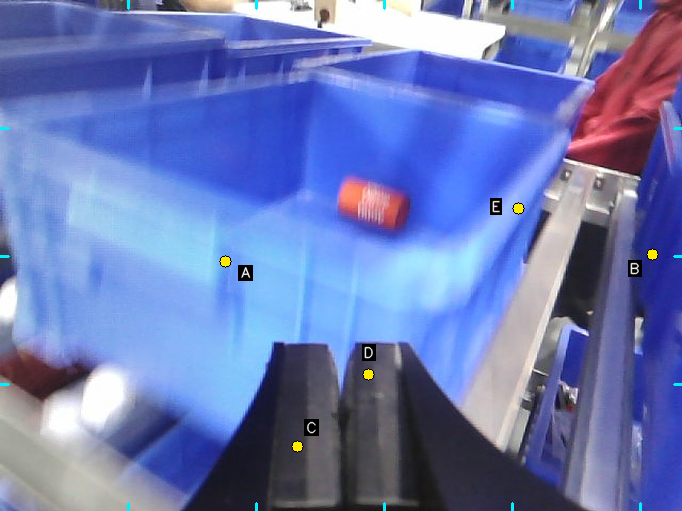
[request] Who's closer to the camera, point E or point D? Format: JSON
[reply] {"value": "point D"}
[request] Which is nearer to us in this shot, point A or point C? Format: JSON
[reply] {"value": "point C"}
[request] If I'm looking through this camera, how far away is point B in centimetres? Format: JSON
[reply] {"value_cm": 53.6}
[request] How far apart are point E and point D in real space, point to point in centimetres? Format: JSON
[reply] {"value_cm": 25.5}
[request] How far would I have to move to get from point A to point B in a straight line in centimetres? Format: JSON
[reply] {"value_cm": 45.8}
